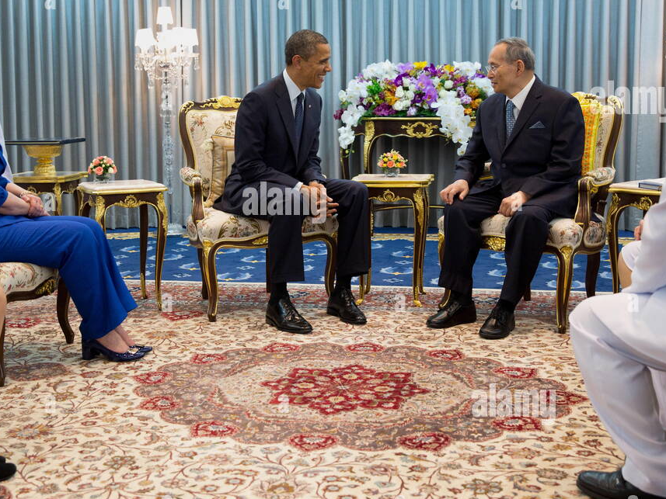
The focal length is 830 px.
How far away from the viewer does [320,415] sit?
329cm

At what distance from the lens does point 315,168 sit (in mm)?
5149

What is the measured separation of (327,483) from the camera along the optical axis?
265 cm

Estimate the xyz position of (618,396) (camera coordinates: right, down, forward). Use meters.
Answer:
(0.79, 0.41, 2.37)

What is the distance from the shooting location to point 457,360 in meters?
4.06

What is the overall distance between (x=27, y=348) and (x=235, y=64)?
5.17 metres

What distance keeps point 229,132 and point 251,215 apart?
790mm

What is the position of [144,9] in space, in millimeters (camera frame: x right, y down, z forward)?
(-2008, -2554, 8749)

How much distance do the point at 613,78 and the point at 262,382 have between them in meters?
5.94

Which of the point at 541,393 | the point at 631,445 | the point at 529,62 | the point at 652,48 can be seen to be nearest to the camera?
the point at 631,445

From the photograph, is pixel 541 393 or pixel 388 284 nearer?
pixel 541 393

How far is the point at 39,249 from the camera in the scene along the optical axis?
379 centimetres

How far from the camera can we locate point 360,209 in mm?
4918

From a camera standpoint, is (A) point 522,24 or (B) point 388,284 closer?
(B) point 388,284

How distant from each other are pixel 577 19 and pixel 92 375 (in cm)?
633

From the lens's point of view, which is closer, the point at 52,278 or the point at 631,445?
the point at 631,445

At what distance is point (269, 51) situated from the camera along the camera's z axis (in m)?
8.72

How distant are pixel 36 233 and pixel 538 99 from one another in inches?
111

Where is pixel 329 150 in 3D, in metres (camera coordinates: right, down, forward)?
(-0.04, -1.03, 8.68)

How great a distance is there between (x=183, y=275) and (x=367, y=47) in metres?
3.59

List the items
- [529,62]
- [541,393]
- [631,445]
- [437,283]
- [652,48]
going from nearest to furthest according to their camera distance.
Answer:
1. [631,445]
2. [541,393]
3. [529,62]
4. [437,283]
5. [652,48]

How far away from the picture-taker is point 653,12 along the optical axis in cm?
809

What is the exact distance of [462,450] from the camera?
2.93 metres
